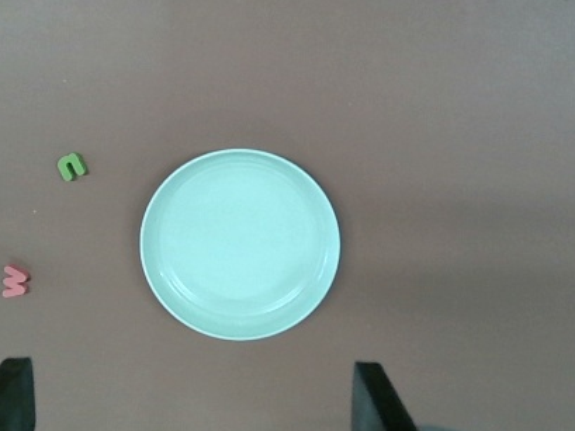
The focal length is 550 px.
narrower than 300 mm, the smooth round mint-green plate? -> Yes.
